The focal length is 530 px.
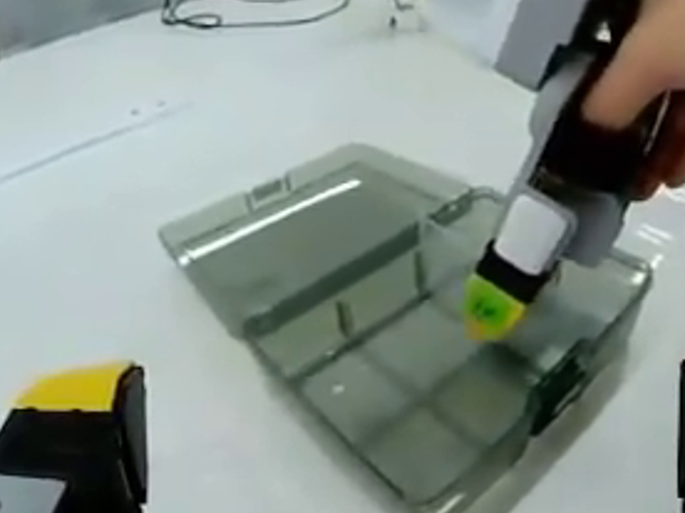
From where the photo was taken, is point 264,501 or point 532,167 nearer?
point 532,167

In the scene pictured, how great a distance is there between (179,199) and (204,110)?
17.5cm

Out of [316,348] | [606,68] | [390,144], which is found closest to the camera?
[606,68]

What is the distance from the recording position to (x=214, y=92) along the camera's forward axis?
57.1cm

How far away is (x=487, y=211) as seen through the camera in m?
0.291

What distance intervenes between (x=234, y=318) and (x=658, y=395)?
0.210 meters

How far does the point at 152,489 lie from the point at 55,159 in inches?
15.37

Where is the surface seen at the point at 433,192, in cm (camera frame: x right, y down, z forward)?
(5.6, -3.9, 31.7)

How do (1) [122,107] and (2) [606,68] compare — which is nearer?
(2) [606,68]

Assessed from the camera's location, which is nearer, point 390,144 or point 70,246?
point 70,246

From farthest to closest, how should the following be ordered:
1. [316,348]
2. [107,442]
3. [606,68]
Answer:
[316,348] → [606,68] → [107,442]

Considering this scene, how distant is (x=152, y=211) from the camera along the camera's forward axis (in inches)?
15.42

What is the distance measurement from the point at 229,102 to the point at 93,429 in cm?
51.2

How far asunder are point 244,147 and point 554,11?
36.2 cm

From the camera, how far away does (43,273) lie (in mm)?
339

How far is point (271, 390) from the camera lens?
258 mm

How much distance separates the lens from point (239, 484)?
217 mm

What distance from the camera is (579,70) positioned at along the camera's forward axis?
0.479ft

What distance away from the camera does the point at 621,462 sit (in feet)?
0.647

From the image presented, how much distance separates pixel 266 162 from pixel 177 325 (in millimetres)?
187

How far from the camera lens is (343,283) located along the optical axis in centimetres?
26.1

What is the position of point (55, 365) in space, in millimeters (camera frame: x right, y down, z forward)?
(-169, 73, 274)

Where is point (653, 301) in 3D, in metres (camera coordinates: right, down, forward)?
(0.177, 0.034, 0.265)
